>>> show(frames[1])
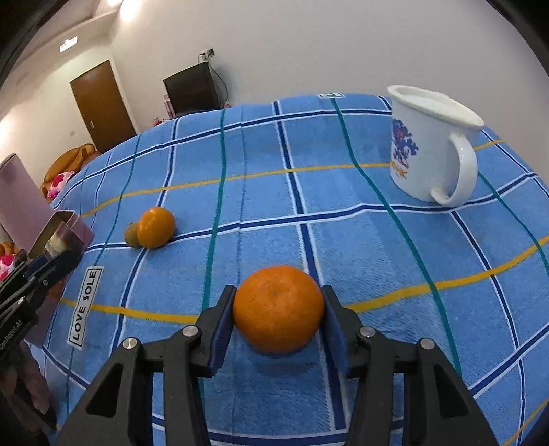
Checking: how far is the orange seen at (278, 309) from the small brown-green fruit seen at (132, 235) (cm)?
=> 17.0 cm
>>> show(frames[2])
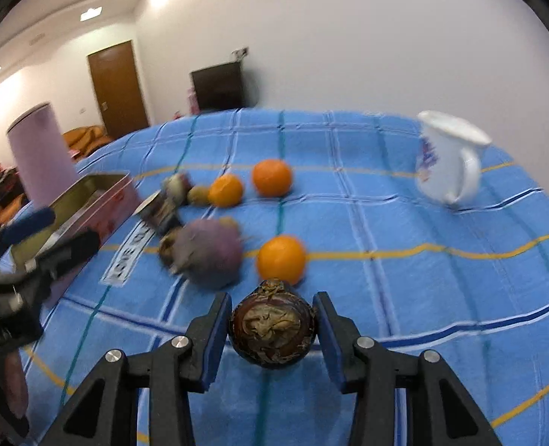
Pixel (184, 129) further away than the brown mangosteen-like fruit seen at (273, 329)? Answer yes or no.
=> yes
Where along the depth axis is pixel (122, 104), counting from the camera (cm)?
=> 307.7 cm
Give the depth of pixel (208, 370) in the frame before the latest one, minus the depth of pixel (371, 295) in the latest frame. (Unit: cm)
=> -9.1 cm
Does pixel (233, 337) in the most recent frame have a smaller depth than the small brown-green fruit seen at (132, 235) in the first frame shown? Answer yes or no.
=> yes
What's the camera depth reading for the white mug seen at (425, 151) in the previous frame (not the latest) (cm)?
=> 13.1 cm
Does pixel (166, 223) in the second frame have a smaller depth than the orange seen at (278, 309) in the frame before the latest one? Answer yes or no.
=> no
